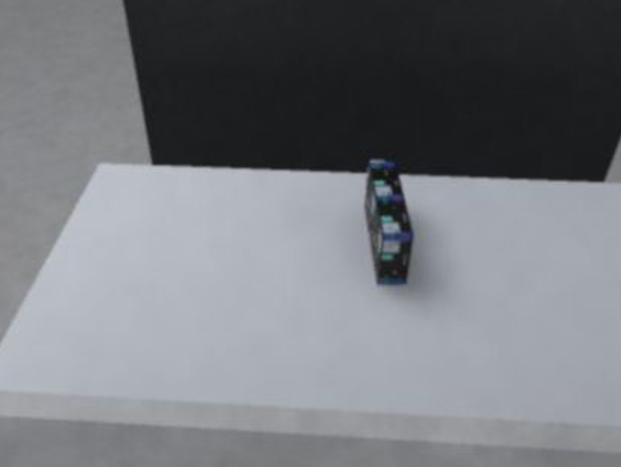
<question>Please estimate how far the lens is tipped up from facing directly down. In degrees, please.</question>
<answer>About 49°</answer>
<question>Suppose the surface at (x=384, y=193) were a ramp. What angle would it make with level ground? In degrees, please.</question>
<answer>About 0°</answer>
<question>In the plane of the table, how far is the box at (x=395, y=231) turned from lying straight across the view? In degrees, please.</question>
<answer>About 88°</answer>
